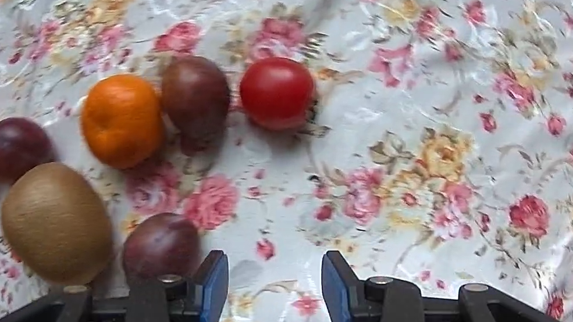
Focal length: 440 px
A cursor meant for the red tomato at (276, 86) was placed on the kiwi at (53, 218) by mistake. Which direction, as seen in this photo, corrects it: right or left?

right

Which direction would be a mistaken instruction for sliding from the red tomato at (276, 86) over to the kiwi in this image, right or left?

right

